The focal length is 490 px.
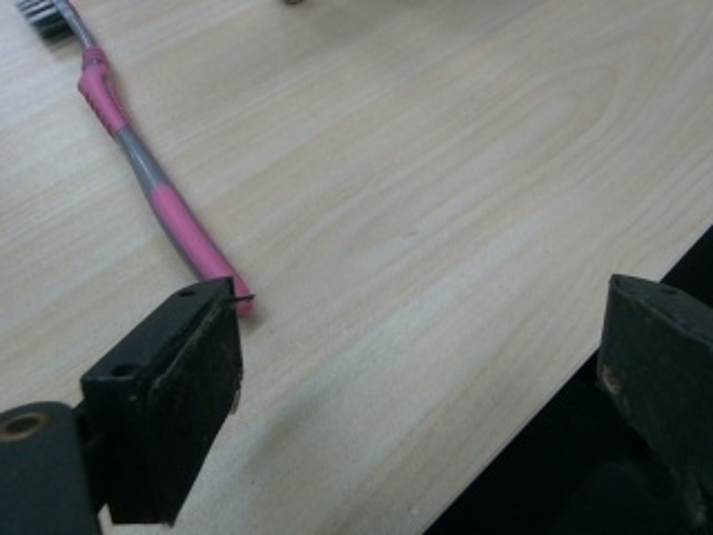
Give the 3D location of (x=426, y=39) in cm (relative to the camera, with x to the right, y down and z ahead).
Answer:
(2.8, -9.2, 19.3)

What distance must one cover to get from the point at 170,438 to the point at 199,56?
6.61 inches

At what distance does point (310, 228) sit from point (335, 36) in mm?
95

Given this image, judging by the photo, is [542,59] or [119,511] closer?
[119,511]

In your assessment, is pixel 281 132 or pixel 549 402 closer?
pixel 549 402

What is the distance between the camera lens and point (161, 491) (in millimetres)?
68

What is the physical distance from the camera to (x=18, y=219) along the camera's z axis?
0.16m

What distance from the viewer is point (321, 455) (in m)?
0.11

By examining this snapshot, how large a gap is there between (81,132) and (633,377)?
185mm

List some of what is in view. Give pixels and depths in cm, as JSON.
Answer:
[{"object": "toothbrush", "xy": [141, 172], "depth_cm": 15.5}]

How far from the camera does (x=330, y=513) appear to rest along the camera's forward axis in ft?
0.35

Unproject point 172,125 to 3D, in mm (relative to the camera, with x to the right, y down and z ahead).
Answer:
(-65, -50, 174)

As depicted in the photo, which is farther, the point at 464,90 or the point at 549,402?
the point at 464,90

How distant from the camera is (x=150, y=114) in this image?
178 millimetres

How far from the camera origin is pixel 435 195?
5.98 inches

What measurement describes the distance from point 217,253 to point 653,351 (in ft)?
0.36

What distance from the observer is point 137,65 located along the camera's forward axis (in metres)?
0.19

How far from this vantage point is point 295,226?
14.9 centimetres
